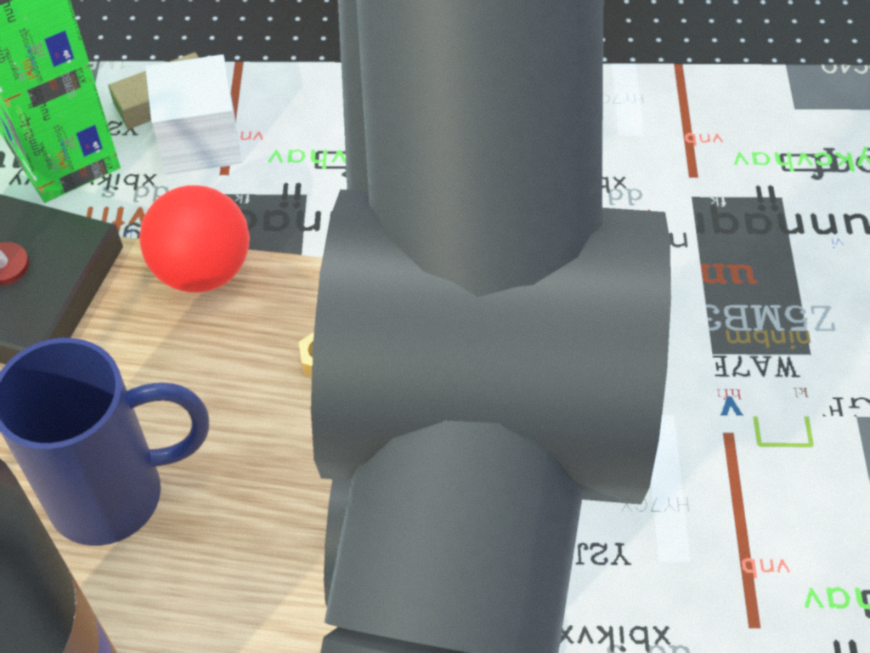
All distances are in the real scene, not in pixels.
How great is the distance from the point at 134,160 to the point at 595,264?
25.89 inches

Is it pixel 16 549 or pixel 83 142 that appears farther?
pixel 83 142

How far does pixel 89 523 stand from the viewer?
2.286 feet

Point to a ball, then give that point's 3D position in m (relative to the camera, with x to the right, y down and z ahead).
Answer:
(194,238), at (-0.143, -0.052, 0.767)

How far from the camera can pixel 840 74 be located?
926 millimetres

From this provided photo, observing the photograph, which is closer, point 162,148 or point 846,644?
point 846,644

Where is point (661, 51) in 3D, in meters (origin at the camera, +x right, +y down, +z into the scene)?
(0.378, -0.458, 2.157)

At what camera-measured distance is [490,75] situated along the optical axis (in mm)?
257

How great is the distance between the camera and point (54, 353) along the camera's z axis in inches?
26.38

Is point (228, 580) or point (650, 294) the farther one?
point (228, 580)

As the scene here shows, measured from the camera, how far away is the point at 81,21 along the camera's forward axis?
7.220ft

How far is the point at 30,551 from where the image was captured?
0.476 m

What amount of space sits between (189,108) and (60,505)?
286 mm

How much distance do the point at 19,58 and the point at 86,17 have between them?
153.0 centimetres

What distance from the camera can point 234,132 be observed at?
854 millimetres

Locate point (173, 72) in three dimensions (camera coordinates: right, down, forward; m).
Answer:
(-0.173, -0.168, 0.856)

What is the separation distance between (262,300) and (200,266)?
55 mm

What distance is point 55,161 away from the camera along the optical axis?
0.839 meters
